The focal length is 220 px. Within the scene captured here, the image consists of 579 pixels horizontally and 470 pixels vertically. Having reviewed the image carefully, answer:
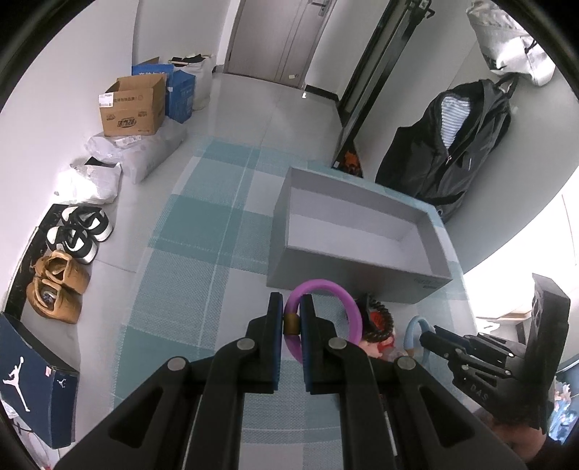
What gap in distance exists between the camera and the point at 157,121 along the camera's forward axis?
2.286ft

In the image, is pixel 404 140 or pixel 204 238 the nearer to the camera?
pixel 204 238

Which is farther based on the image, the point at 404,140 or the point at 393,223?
the point at 404,140

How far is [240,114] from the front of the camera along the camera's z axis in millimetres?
1218

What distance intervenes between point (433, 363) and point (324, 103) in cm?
222.5

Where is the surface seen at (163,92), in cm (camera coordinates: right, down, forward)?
(-53.1, -65.2, 66.1)

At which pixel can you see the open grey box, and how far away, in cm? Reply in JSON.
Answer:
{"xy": [344, 278], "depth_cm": 17.9}

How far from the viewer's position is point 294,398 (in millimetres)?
145

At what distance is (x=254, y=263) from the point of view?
205mm

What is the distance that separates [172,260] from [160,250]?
1.6 cm

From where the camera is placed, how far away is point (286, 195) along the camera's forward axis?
0.184 metres

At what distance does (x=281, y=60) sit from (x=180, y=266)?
7.754 feet

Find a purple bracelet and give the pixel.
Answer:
(347, 300)

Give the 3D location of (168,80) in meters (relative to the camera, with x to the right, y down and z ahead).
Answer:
(-0.549, -0.756, 0.690)

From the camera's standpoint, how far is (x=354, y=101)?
1.548m

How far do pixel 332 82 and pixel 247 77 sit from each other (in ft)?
2.817

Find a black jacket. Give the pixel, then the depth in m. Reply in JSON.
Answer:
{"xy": [456, 145], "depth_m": 0.337}

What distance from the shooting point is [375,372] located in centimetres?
6.6

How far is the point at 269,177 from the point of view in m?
0.280
